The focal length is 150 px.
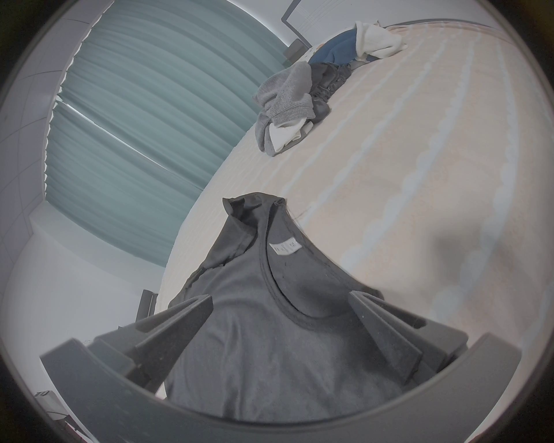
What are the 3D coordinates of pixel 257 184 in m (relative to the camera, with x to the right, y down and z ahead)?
(-0.041, -0.084, 0.327)

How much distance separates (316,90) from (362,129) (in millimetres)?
217

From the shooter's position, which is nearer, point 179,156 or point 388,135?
point 388,135

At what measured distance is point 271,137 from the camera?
311 mm

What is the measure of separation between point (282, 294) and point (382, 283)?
91 mm

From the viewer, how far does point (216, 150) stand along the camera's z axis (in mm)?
1348

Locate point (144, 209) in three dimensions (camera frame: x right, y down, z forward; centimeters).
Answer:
(-160.7, -15.7, 145.4)

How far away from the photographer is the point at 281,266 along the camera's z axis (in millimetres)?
160

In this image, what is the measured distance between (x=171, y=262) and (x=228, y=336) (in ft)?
2.991

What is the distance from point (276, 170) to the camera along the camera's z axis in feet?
0.961

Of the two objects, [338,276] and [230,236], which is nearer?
[338,276]

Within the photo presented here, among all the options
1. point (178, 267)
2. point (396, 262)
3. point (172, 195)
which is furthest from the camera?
point (172, 195)

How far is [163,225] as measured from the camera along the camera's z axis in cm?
166.4

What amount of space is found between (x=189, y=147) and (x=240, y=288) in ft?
5.127

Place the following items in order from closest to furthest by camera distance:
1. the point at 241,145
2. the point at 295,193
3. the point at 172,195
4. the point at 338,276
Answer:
1. the point at 338,276
2. the point at 295,193
3. the point at 241,145
4. the point at 172,195

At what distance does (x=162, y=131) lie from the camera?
3.517 ft

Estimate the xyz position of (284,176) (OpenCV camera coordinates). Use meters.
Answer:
(0.014, -0.080, 0.257)

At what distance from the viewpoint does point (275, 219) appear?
20.3cm

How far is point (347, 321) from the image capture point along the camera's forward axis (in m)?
0.090

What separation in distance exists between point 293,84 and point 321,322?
14.69 inches

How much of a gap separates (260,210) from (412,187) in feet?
0.659

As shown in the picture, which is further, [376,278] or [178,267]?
[178,267]

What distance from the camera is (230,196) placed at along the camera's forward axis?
0.444m
